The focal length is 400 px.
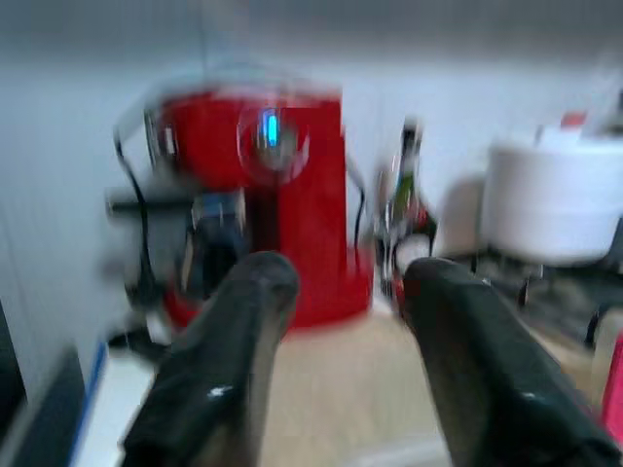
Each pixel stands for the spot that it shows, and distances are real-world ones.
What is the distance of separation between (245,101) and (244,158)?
0.058 m

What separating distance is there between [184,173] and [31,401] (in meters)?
0.353

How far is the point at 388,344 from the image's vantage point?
1.544 feet

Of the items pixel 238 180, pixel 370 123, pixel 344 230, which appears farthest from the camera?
pixel 370 123

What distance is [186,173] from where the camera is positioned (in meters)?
0.430

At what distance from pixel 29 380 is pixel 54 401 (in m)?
0.059

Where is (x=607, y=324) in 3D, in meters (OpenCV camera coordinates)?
(0.367, 0.113, 0.492)

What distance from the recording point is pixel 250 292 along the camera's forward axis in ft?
0.246

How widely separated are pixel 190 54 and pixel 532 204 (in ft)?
1.824

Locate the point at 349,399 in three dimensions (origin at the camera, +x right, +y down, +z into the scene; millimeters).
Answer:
(33, 157, 374)

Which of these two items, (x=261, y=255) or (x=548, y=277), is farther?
(x=548, y=277)

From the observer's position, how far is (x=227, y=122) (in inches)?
16.01

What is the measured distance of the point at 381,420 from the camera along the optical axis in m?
0.346

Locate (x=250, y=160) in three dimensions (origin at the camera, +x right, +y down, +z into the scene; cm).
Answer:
(-6.9, -8.0, 42.2)

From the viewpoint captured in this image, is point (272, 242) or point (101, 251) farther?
point (101, 251)

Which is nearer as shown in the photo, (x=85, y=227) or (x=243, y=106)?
(x=243, y=106)

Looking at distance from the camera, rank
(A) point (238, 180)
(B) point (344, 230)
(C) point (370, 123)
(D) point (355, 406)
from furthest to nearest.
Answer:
(C) point (370, 123), (B) point (344, 230), (A) point (238, 180), (D) point (355, 406)

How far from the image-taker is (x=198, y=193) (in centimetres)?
48.9

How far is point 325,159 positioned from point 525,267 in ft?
1.339

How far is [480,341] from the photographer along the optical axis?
0.065m

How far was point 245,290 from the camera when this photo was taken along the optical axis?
0.076m

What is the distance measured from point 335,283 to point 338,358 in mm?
96

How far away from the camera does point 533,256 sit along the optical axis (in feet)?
2.011
